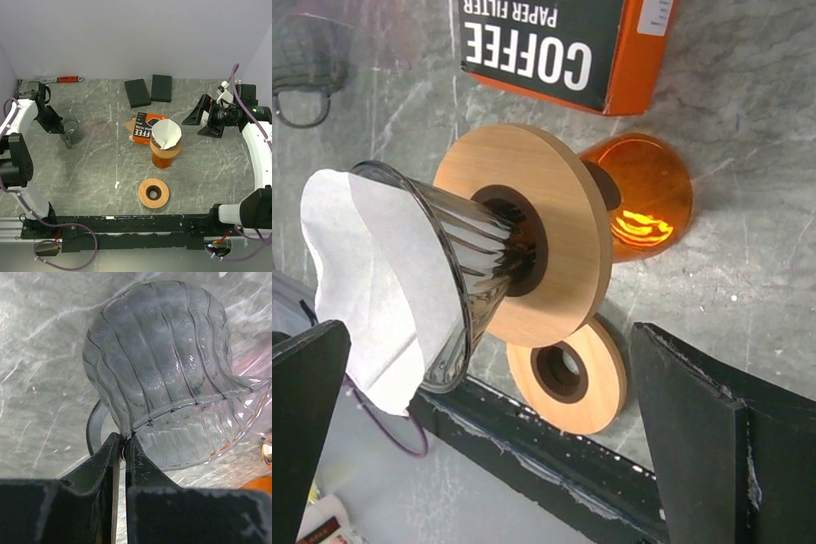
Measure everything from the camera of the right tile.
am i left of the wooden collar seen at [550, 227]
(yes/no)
yes
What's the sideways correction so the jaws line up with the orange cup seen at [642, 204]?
right by 8.7 cm
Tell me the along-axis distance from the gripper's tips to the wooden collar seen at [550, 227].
8.6 cm
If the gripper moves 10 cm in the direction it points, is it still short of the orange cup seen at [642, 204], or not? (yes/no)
yes
